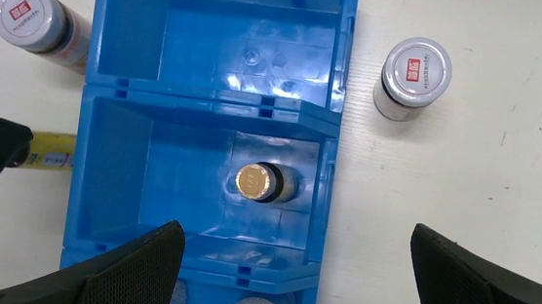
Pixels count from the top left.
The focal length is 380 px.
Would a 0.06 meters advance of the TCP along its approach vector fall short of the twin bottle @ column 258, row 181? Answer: yes
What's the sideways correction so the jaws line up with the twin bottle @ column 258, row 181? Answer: left 0.035 meters
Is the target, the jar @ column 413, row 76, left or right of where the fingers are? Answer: right
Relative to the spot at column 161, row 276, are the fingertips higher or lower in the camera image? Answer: higher
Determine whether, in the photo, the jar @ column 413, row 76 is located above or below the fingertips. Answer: above
